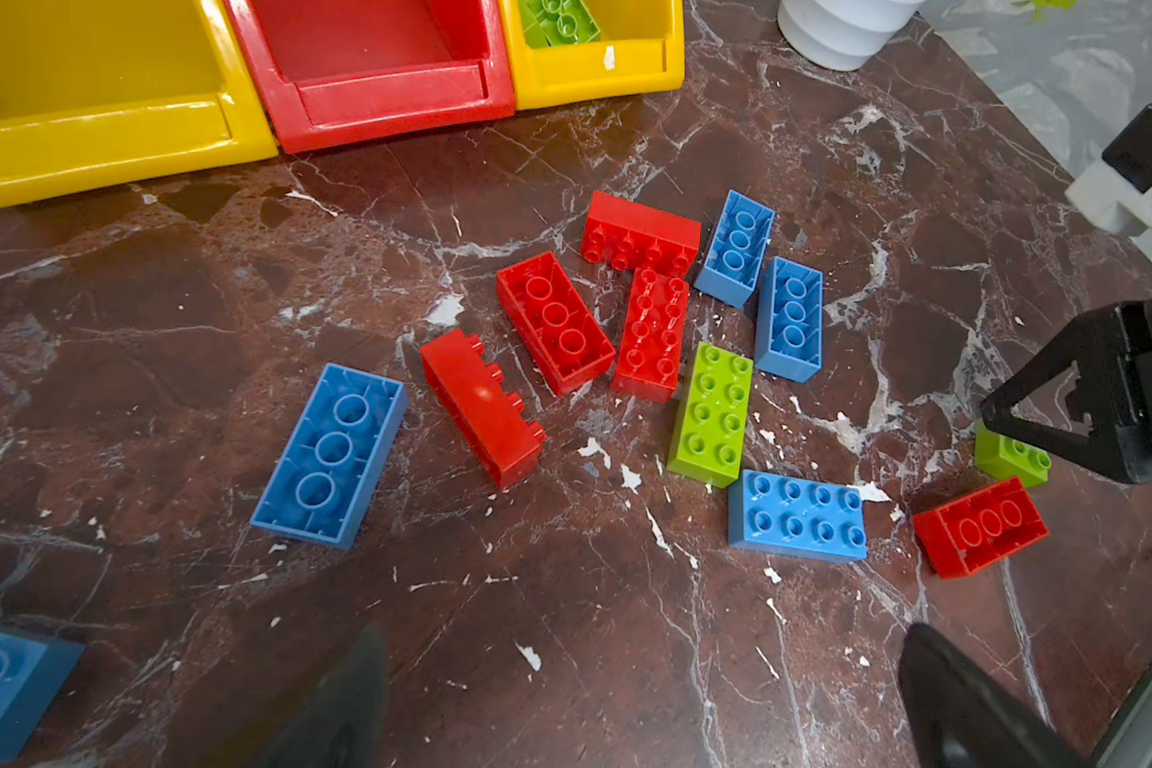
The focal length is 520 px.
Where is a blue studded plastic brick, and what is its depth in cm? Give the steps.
Pixel: (316, 496)
Opposite edges: (290, 439), (379, 474)
Size in pixels = sqrt((379 - 290)^2 + (474 - 439)^2) = 96 px
Real size ≈ 3.6 cm
Depth = focal length * real size / size in pixels = 520 * 3.6 / 96 = 19.5 cm
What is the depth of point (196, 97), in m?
0.230
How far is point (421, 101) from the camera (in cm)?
27.6
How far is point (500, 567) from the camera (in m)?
0.224
